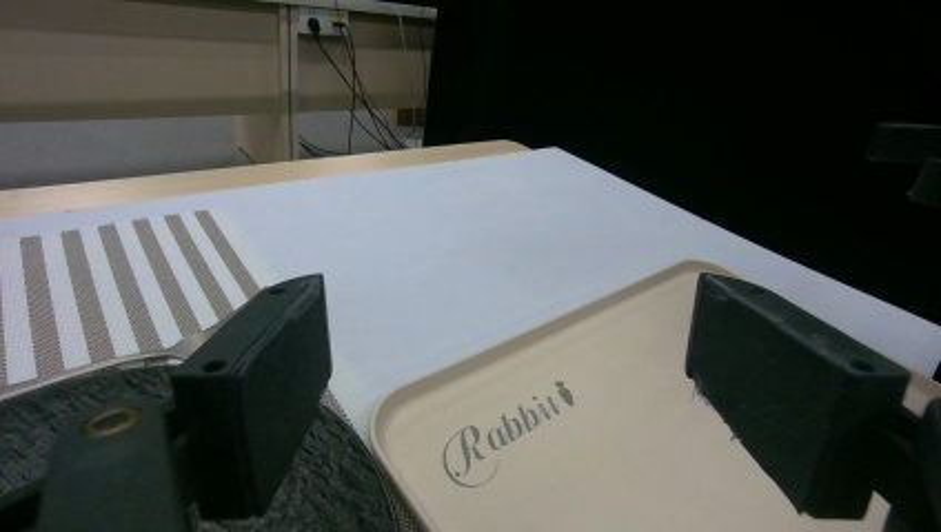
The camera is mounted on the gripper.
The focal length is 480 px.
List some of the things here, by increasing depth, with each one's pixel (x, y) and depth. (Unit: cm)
- beige plastic tray: [591, 417], 29.0 cm
- striped placemat: [87, 298], 30.1 cm

